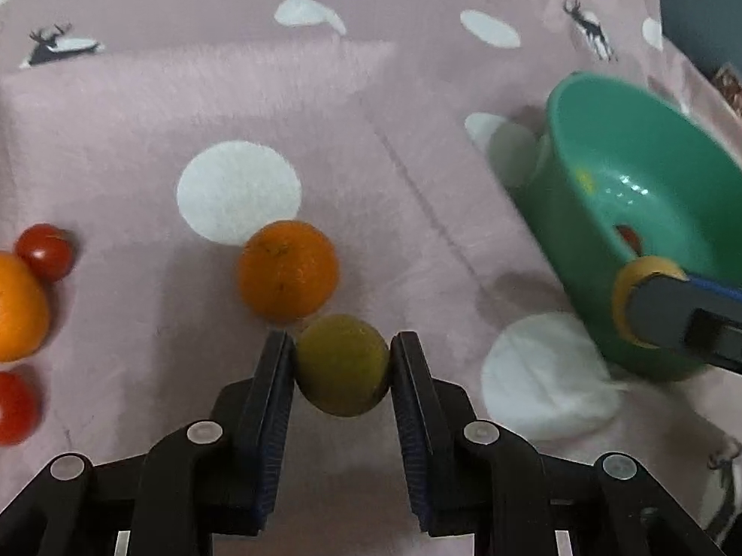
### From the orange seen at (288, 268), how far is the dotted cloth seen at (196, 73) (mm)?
153

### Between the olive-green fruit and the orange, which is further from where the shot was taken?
orange

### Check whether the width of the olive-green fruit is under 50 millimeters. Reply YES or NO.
YES

